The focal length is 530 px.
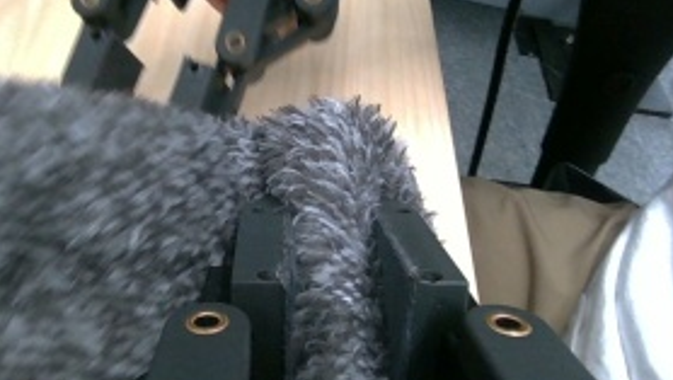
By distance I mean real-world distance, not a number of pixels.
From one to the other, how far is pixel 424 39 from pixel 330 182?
22.4cm

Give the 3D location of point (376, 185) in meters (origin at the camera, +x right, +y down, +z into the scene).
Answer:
(0.009, -0.001, 0.124)

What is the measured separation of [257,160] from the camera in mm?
123

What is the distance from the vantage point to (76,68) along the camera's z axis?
12.9 centimetres

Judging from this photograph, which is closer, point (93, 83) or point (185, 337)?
point (185, 337)

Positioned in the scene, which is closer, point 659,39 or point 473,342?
point 473,342

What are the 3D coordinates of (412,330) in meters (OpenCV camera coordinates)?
(0.011, 0.021, 0.078)

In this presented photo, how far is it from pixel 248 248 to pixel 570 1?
158.5cm

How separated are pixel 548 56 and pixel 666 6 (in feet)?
3.56

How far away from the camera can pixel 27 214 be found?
90 millimetres

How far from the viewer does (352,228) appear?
0.319 feet

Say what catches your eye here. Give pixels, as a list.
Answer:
- grey cloth (8, 240)

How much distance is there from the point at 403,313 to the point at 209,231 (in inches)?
1.59

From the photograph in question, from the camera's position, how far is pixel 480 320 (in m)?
0.07

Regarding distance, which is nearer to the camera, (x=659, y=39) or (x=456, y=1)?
(x=659, y=39)

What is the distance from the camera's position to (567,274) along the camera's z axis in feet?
1.11

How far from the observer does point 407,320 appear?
0.08 meters

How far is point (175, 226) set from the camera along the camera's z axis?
0.09 m
